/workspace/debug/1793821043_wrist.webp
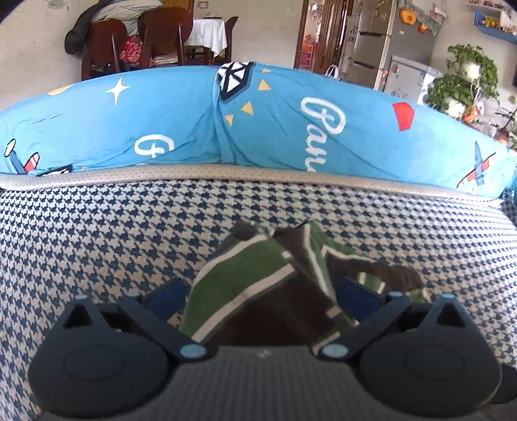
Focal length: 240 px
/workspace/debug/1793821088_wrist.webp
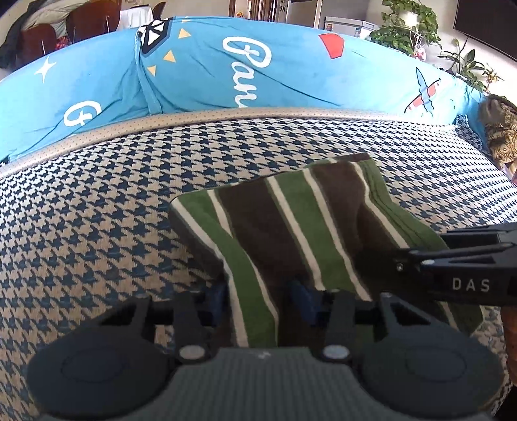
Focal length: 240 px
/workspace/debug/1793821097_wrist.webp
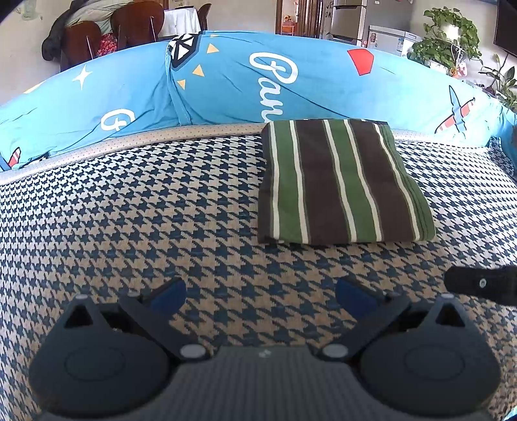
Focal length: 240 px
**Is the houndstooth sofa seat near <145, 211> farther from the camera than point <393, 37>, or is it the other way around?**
point <393, 37>

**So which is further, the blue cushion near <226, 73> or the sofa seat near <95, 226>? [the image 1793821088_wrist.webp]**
the blue cushion

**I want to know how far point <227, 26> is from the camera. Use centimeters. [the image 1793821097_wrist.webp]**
280 centimeters

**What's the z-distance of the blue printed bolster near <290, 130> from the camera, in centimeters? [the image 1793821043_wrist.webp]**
38 centimeters

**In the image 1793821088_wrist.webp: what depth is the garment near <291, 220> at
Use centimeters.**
17 centimeters

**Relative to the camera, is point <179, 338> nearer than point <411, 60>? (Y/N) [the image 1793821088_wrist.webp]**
Y

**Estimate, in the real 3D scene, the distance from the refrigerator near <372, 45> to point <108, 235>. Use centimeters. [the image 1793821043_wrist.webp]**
254 centimeters

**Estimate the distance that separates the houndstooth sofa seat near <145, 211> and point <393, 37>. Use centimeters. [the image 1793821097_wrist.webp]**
204 centimeters

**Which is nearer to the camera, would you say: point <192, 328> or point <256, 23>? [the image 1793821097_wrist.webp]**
point <192, 328>

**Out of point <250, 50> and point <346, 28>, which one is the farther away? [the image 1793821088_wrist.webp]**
point <346, 28>

